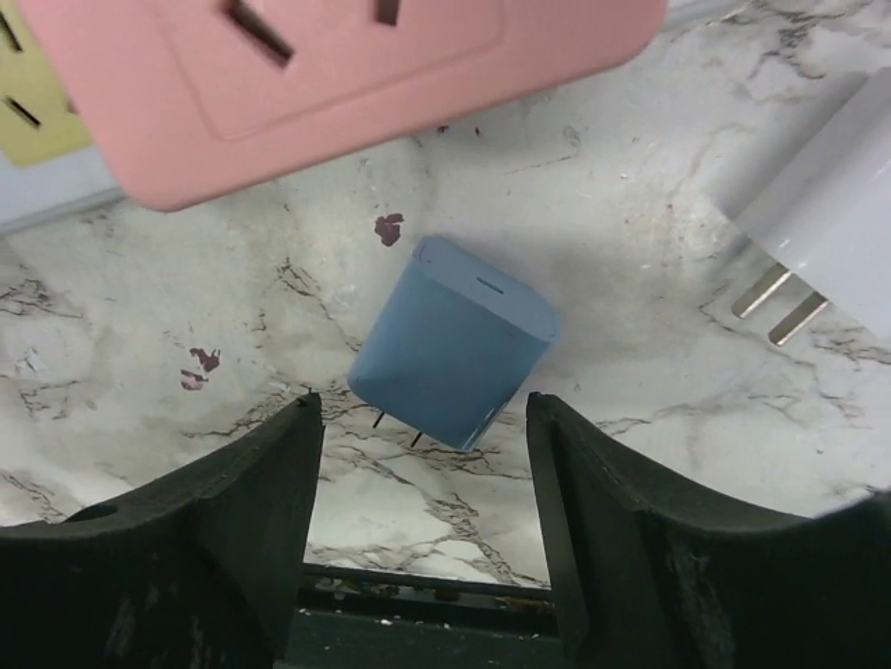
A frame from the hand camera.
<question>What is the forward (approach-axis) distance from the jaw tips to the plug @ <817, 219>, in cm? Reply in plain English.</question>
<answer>Depth-wise, along the approach, the plug @ <817, 219> lies in front of the fingers by 0.9 centimetres.</answer>
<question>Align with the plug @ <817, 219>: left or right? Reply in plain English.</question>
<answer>Aligning the TCP with the plug @ <817, 219> requires a shift to the right.</answer>
